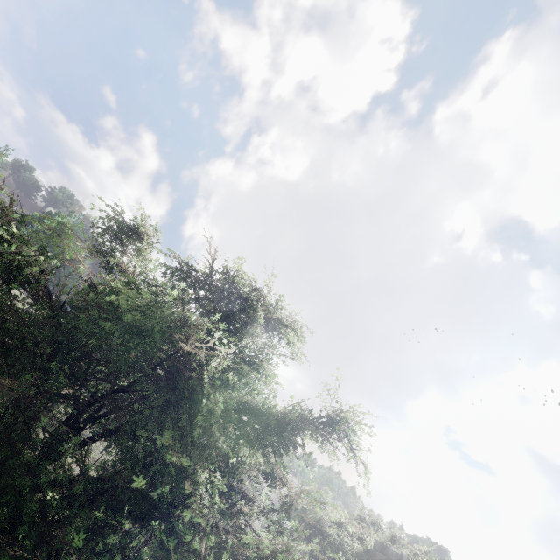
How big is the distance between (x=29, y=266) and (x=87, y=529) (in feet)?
10.8

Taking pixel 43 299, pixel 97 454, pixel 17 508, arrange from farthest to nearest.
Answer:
pixel 97 454, pixel 43 299, pixel 17 508

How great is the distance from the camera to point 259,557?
11.5 feet

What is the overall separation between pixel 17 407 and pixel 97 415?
242 centimetres

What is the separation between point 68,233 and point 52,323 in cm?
127

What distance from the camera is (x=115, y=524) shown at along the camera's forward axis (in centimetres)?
298

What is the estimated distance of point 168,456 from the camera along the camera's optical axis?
2113mm

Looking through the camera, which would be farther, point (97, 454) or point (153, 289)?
point (97, 454)

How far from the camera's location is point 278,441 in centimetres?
372

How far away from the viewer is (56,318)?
13.1 ft

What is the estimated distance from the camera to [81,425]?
4.30 meters

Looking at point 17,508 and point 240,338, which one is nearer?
point 17,508

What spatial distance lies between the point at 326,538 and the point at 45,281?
21149 millimetres

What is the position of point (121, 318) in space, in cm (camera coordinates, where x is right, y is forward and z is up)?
(-172, 304, -42)

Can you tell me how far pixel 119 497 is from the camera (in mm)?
3807

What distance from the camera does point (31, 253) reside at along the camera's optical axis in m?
3.39

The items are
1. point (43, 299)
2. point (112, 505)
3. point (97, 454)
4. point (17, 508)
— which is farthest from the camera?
point (97, 454)

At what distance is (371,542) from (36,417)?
1971cm

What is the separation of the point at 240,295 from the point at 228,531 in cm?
319

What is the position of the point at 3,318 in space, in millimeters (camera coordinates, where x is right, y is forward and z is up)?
(-2848, 2889, -393)

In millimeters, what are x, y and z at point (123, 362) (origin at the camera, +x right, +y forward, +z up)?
(-1720, 3084, -911)

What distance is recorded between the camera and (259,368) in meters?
4.78
